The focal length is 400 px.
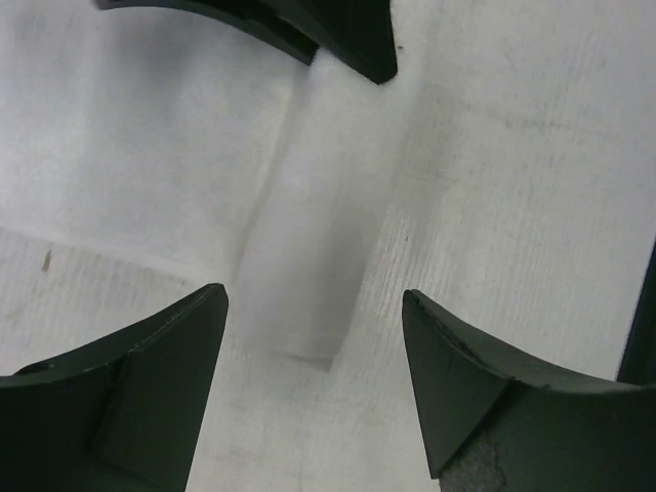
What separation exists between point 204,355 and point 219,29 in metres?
0.184

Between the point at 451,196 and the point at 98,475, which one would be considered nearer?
the point at 98,475

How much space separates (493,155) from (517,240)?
0.052 metres

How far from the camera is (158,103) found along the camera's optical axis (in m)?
0.223

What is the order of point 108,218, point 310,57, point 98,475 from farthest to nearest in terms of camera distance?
point 108,218 > point 310,57 > point 98,475

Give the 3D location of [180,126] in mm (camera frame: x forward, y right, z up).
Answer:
(225, -81, 69)

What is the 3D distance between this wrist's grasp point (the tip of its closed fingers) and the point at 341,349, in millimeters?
96

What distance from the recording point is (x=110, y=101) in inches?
8.73

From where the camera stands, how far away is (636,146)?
0.237 metres

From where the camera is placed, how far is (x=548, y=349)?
242mm

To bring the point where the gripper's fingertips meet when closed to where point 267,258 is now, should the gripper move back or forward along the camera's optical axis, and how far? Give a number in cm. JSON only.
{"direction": "forward", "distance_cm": 7.8}

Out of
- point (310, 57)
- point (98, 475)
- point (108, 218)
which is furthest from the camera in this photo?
point (108, 218)

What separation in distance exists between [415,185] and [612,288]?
0.448 feet

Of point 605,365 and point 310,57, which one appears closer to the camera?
point 310,57

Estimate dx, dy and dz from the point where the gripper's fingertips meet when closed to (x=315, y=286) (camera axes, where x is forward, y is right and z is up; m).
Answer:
(0.081, -0.001, -0.003)

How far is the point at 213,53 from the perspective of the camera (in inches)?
8.78

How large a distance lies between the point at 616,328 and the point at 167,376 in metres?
0.260

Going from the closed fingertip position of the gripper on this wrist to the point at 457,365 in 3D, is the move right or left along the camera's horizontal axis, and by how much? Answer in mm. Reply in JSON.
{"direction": "right", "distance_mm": 33}

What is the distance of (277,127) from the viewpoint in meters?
0.227

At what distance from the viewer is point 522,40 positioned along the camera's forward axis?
231mm

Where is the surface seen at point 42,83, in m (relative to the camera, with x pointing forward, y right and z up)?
(0.219, -0.156, 0.092)

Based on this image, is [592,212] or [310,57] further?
[592,212]

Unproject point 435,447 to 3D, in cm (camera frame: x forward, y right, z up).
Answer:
(10.4, 2.8, -5.1)

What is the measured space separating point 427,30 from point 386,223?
0.113 m

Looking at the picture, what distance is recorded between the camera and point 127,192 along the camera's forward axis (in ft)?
0.739

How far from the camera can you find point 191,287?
0.230m

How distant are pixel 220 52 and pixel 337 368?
7.54 inches
